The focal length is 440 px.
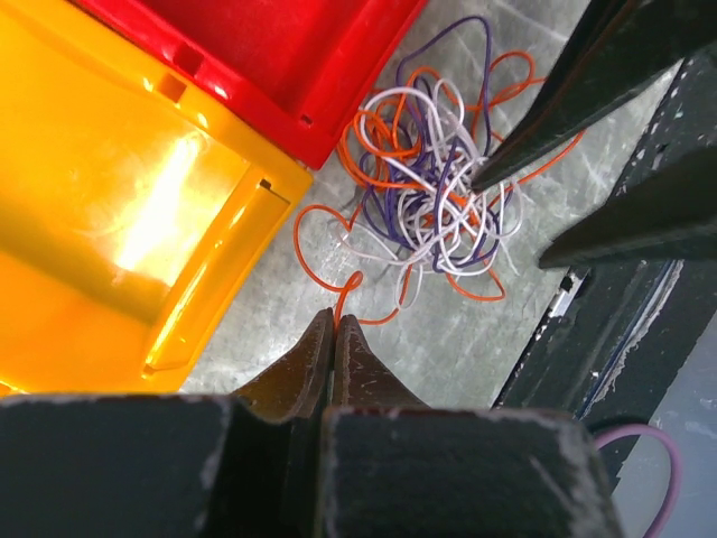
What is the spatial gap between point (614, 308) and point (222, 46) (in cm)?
27.4

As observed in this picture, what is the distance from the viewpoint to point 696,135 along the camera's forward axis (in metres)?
0.26

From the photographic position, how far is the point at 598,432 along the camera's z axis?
0.30 m

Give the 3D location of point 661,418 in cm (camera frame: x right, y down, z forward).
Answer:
(21.9, 10.6, 31.2)

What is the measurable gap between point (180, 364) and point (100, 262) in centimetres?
6.6

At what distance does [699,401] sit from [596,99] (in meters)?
0.31

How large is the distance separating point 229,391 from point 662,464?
319mm

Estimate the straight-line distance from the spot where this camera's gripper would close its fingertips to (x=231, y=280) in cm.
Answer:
6.6

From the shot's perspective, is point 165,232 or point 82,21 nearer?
point 82,21

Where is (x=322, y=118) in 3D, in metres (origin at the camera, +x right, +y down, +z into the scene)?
(-0.014, -0.062, 0.176)

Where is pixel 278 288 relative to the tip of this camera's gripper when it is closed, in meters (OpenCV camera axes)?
(-0.036, -0.009, 0.084)

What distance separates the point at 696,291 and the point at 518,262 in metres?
0.14

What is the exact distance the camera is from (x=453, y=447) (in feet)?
0.10

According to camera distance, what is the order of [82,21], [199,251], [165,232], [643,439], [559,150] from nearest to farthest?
[82,21] < [199,251] < [165,232] < [559,150] < [643,439]

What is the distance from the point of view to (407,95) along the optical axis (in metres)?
0.21

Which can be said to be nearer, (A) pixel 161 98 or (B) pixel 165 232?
(A) pixel 161 98

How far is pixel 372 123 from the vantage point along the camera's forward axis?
0.21m

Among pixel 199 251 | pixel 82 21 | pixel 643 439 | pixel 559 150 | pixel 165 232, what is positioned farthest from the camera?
pixel 643 439

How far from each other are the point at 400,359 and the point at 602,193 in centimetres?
15.6

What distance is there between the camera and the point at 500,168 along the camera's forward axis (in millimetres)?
144

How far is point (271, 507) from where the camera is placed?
0.06m

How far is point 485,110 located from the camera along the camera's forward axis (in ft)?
0.75

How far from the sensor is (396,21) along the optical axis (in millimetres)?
179

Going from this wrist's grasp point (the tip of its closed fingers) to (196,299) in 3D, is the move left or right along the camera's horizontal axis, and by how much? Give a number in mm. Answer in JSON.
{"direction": "left", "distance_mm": 61}

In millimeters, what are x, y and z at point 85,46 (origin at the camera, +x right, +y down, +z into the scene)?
(-77, -64, 124)

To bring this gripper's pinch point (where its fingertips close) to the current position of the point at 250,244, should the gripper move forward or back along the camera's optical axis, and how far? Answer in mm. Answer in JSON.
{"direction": "forward", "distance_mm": 39}
